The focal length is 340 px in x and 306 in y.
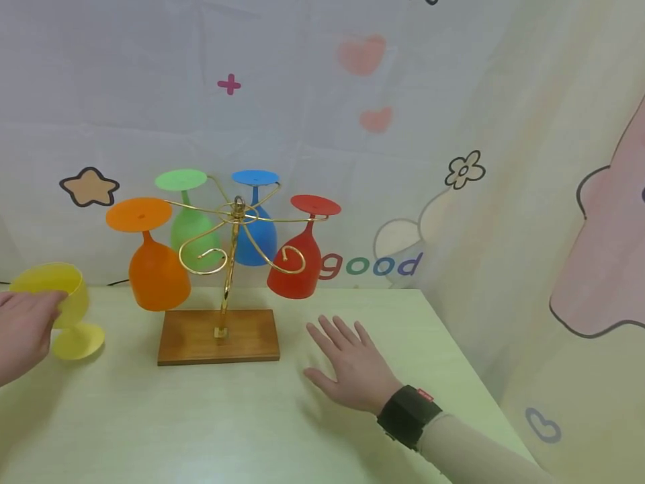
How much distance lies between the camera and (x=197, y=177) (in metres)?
0.499

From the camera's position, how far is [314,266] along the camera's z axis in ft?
1.827

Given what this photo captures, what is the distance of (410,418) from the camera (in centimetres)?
42.4

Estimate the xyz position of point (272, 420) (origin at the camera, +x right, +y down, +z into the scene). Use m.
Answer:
(-0.078, 0.305, 0.526)

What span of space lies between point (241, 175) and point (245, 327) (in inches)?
12.80

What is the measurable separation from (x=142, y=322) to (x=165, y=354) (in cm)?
9.9

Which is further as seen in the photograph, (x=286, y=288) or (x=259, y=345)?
(x=259, y=345)

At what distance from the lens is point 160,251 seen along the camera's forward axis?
0.447 metres

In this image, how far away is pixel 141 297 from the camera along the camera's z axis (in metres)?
0.478

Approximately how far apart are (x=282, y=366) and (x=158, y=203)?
1.280ft

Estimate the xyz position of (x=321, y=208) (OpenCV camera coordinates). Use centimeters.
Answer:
(-0.3, -5.5, 50.9)

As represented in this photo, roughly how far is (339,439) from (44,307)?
46.0 centimetres

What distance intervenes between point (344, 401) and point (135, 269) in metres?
0.353

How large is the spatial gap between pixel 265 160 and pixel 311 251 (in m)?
0.211

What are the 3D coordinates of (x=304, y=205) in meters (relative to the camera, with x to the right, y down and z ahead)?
(-0.027, -0.060, 0.505)

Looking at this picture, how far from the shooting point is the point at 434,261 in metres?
0.853

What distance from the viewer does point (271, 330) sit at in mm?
671

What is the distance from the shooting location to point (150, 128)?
550mm

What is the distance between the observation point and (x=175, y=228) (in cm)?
53.6
